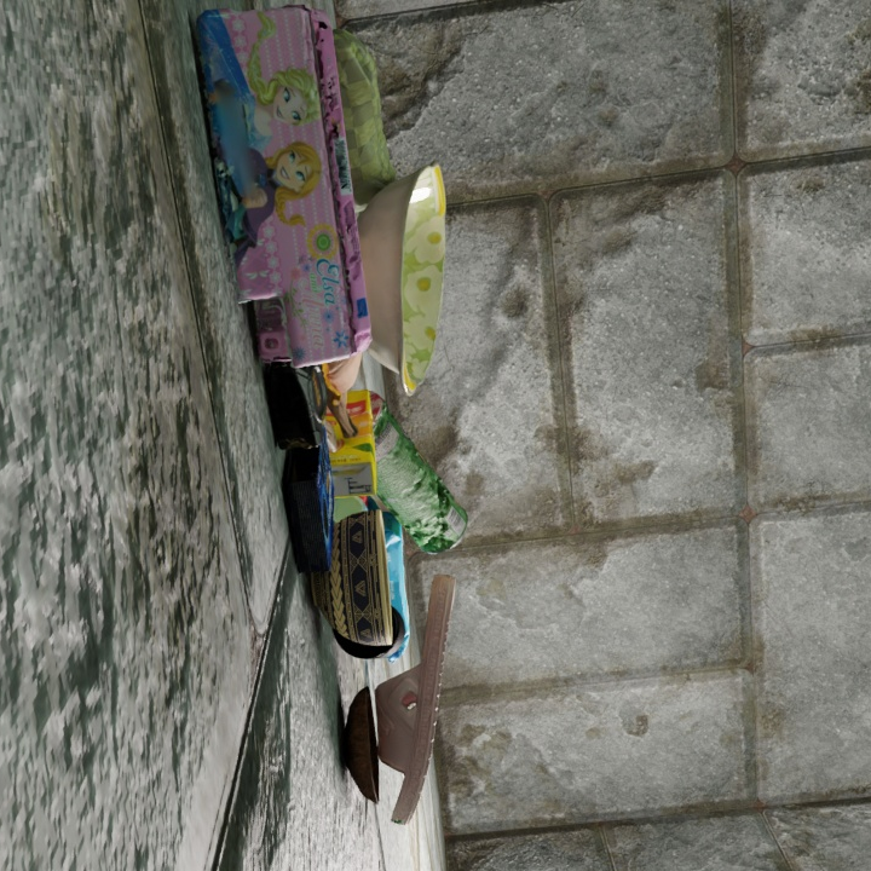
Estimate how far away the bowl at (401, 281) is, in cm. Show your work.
Edge pixels: (409, 175), (407, 395)
Actual size across the view ≈ 19.3 cm
Size in pixels = √((409 - 407)² + (395 - 175)²) = 220 px
Focal length ≈ 1110 px
Distance from the camera = focal length × actual size / size in pixels = 1110 × 19.3 / 220 = 97.4 cm
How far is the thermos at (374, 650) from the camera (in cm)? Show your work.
Edge pixels: (340, 647), (405, 625)
Actual size across the view ≈ 7.1 cm
Size in pixels = √((405 - 340)² + (647 - 625)²) = 69 px
Distance from the camera = focal length × actual size / size in pixels = 1110 × 7.1 / 69 = 114.2 cm
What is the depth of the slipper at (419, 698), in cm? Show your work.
Edge pixels: (437, 574), (402, 823)
Actual size across the view ≈ 24.0 cm
Size in pixels = √((437 - 402)² + (823 - 574)²) = 251 px
Distance from the camera = focal length × actual size / size in pixels = 1110 × 24.0 / 251 = 106.1 cm
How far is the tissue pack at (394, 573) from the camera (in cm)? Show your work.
Edge pixels: (390, 512), (398, 659)
Actual size across the view ≈ 18.1 cm
Size in pixels = √((398 - 390)² + (659 - 512)²) = 147 px
Distance from the camera = focal length × actual size / size in pixels = 1110 × 18.1 / 147 = 136.7 cm
